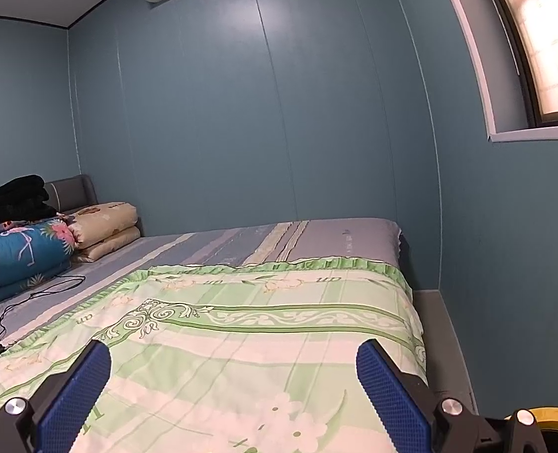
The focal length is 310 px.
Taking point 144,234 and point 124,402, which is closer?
point 124,402

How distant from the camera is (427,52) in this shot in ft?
4.034

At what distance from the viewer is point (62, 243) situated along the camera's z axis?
1395 millimetres

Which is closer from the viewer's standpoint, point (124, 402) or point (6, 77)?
point (124, 402)

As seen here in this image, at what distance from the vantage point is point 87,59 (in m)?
2.023

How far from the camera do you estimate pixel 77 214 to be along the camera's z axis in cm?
175.9

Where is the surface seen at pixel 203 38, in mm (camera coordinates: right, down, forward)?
(-452, -1277, 1732)

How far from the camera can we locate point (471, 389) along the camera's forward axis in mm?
854

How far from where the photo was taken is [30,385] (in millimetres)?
409

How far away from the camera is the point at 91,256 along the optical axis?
161.7 cm

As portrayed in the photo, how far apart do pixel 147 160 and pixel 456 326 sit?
2.208 m

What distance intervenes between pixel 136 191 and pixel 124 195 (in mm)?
140

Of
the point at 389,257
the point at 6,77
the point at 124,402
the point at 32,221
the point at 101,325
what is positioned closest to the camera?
the point at 124,402

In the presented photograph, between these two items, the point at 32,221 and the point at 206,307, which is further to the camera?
the point at 32,221

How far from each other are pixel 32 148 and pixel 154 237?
131.6 centimetres

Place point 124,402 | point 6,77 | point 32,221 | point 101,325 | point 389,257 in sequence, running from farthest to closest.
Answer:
point 6,77, point 32,221, point 389,257, point 101,325, point 124,402

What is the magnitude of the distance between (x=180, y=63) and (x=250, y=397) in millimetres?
2074

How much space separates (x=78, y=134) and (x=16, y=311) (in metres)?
1.903

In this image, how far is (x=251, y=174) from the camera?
6.142 feet

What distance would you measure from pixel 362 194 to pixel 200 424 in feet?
5.069

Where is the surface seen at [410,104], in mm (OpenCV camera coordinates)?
(747, -683, 1498)

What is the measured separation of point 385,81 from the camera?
1510 mm

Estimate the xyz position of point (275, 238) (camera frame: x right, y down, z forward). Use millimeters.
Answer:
(-16, 60, 1508)
